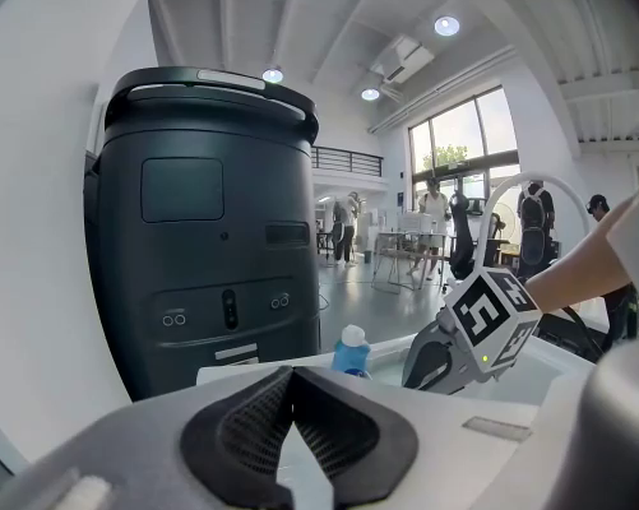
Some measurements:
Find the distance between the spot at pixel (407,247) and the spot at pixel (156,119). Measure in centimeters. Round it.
342 cm.
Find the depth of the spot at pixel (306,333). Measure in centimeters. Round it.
51 cm.
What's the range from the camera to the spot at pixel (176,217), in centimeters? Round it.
29 cm.
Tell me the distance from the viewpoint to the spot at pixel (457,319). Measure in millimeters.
190 mm.
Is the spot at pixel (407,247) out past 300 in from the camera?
No.
